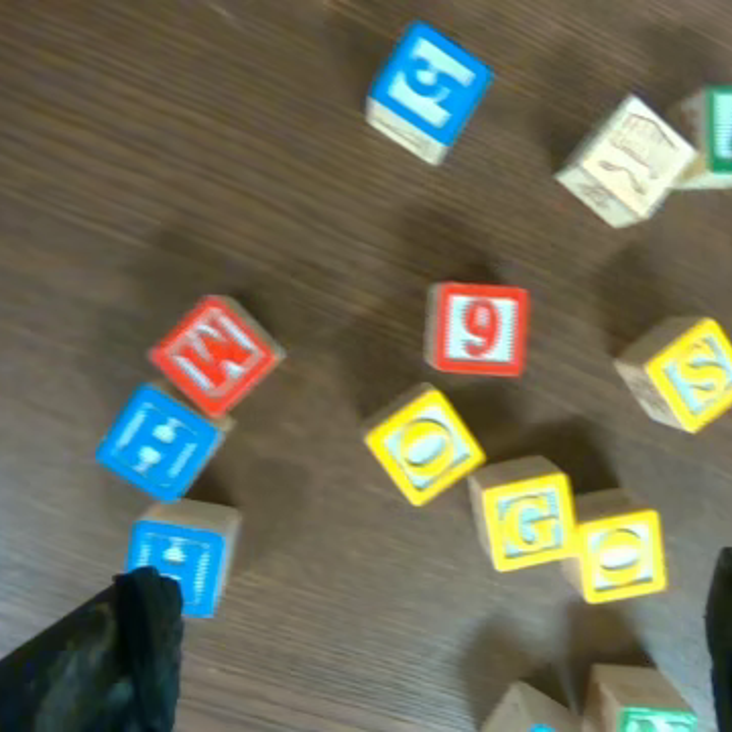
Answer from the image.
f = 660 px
Width across the yellow cube at pixel (423, 446), please. (Unit: cm) 3.0
How far back from the lens is the yellow cube at pixel (423, 446) in cm? 22.7
